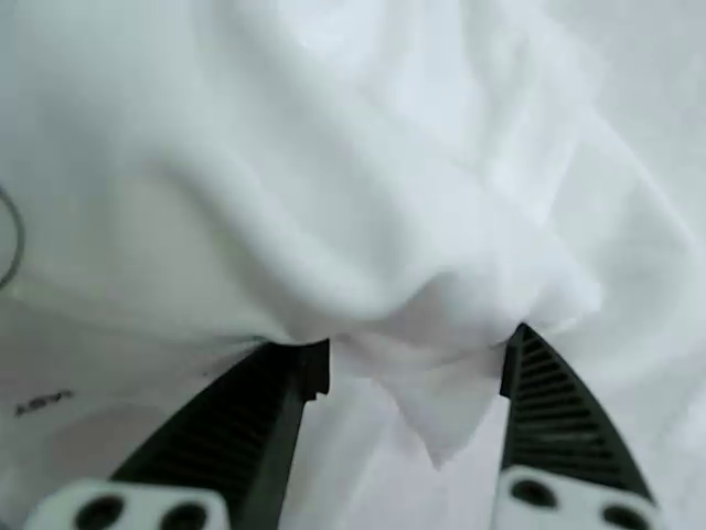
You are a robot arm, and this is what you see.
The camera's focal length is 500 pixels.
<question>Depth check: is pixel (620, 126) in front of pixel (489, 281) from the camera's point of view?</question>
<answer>Yes.</answer>
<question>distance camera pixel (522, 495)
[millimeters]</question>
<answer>94 mm.</answer>
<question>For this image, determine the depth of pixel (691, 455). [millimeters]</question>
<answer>131 mm.</answer>
